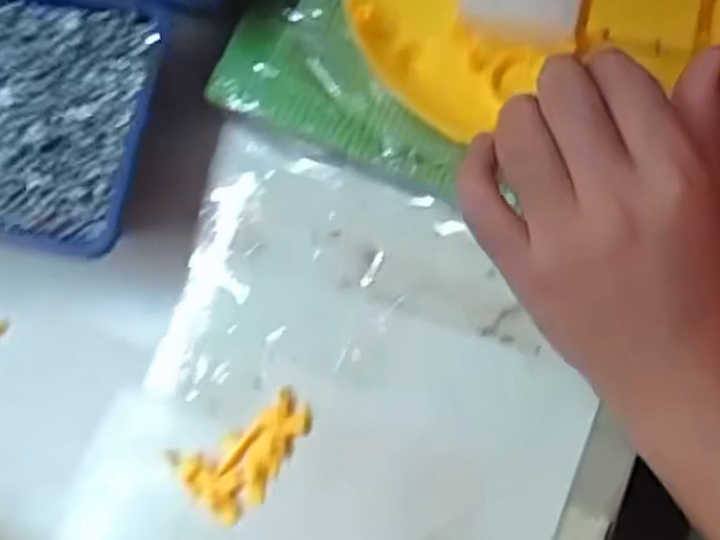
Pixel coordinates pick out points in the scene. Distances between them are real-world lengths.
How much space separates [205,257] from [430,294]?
0.355ft

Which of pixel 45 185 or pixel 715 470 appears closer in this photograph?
pixel 715 470

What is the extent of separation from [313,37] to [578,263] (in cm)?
18.7

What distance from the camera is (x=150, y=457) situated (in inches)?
14.39

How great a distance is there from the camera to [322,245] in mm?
373

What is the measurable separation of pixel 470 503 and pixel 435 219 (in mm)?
125

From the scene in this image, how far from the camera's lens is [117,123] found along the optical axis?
14.28 inches

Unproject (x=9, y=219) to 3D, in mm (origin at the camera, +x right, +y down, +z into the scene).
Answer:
(-142, -21, 346)

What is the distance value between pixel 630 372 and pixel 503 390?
74 mm

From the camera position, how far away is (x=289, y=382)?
36.0 cm

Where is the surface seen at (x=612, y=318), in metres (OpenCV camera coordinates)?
(0.092, 0.018, 0.280)

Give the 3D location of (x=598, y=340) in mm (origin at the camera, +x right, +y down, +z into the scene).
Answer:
(88, 26, 286)

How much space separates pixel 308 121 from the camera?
0.376 m

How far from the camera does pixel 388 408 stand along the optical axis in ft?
1.157

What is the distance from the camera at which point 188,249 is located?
389mm

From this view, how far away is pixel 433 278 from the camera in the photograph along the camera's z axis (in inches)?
14.24

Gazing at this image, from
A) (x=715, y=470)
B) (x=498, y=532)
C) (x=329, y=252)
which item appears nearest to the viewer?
(x=715, y=470)

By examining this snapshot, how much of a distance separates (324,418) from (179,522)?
0.235ft

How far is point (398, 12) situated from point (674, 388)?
0.212 metres

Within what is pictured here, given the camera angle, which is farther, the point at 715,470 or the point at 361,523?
the point at 361,523

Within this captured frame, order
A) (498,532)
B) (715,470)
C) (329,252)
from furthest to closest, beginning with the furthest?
(329,252)
(498,532)
(715,470)

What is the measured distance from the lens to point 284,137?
38.2cm
